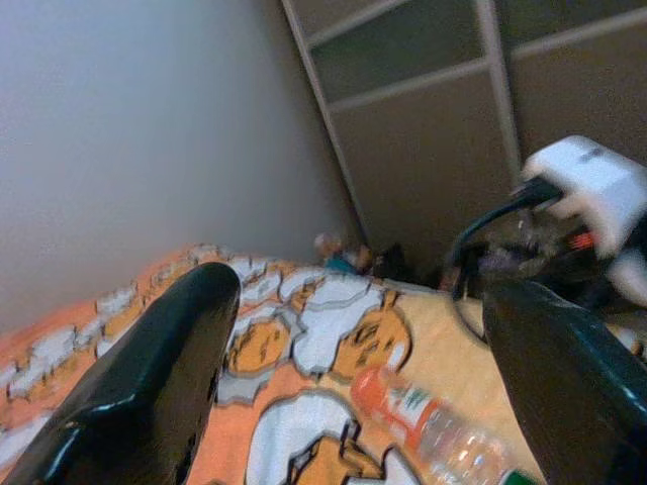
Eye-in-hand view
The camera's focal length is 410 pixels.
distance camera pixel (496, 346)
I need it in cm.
9.8 cm
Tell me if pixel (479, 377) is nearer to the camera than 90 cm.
Yep
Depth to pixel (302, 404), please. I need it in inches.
18.0 in
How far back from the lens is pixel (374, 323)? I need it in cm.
54.4 cm
